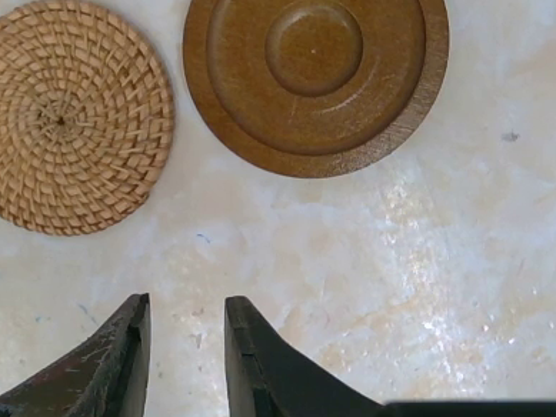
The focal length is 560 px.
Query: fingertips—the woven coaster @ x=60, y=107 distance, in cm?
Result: 14cm from the fingertips.
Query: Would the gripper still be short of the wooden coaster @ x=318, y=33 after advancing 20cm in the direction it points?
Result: No
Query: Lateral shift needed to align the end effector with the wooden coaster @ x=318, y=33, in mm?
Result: About 53mm to the right, I think.
